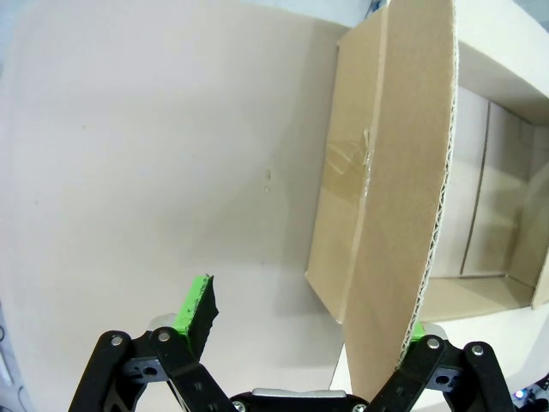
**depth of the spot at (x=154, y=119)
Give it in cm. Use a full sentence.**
From where the picture was taken, the spot at (x=154, y=119) is about 27.2 centimetres away.

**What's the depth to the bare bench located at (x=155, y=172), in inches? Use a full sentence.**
The bare bench located at (x=155, y=172) sits 11.1 inches from the camera.

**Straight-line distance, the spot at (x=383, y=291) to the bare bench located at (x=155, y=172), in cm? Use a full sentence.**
The 3D distance between the spot at (x=383, y=291) and the bare bench located at (x=155, y=172) comes to 23.1 centimetres.

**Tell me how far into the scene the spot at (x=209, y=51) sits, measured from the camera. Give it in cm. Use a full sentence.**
From where the picture was taken, the spot at (x=209, y=51) is about 26.9 centimetres away.

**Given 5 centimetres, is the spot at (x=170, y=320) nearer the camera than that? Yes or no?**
no

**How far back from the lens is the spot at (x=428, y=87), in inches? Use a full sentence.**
In camera coordinates, the spot at (x=428, y=87) has a depth of 4.5 inches.

